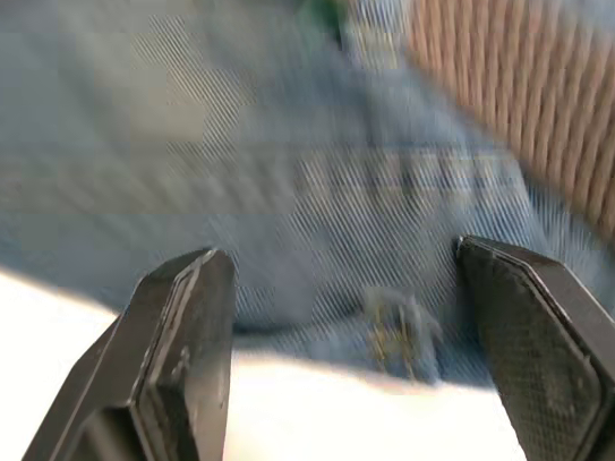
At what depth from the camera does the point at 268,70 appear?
0.12 m

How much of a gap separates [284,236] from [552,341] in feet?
0.20

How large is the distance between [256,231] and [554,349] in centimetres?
6.8

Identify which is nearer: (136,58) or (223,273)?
(223,273)

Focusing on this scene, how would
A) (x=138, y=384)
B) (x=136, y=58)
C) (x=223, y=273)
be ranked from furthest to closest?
(x=136, y=58), (x=223, y=273), (x=138, y=384)

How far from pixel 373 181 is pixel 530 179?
38 mm

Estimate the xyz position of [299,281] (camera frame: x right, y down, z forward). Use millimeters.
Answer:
(-2, 12, 106)

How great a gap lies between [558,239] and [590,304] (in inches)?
1.58

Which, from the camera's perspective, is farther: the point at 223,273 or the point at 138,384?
the point at 223,273

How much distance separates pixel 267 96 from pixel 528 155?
66mm

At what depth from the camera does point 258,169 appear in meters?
0.11

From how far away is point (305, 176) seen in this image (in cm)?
10.7

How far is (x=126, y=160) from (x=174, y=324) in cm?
6.5

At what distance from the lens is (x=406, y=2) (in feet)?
0.34

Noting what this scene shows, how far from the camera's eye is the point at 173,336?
6.3cm

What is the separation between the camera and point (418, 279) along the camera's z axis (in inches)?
3.98

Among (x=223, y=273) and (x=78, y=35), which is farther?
(x=78, y=35)

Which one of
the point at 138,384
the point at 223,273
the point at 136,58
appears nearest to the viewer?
the point at 138,384

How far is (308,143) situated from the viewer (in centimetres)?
10.9

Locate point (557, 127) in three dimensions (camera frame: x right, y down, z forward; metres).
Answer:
(0.056, -0.023, 0.097)

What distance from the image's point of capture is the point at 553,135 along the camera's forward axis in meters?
0.10

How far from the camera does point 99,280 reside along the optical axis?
11.2cm

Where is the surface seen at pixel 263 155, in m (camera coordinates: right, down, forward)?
(-0.011, -0.019, 0.110)
